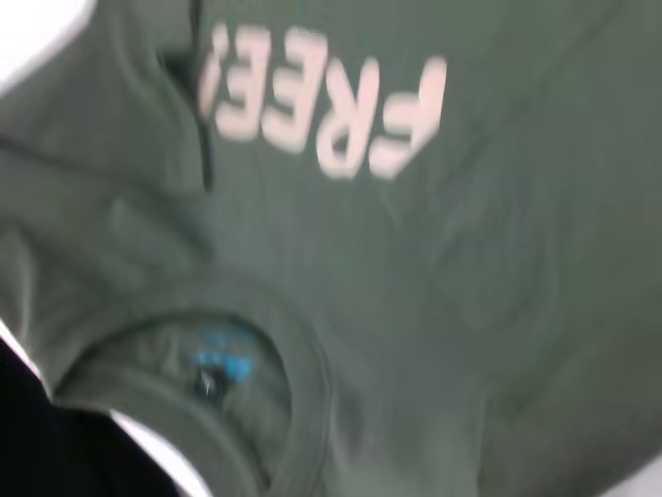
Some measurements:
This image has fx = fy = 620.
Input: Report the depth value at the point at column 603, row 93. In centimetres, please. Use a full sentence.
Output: The point at column 603, row 93 appears at a camera distance of 22.3 centimetres.
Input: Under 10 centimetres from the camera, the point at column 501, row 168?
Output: No.
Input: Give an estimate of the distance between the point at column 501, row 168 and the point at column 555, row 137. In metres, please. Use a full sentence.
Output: distance from the point at column 501, row 168 to the point at column 555, row 137 is roughly 0.023 metres
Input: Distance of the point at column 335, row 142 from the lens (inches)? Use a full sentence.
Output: The point at column 335, row 142 sits 11.7 inches from the camera.
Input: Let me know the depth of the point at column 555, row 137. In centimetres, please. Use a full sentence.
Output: The estimated depth of the point at column 555, row 137 from the camera is 23.4 centimetres.
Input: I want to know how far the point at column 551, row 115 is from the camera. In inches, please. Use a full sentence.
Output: Relative to the camera, the point at column 551, row 115 sits at a depth of 9.3 inches.
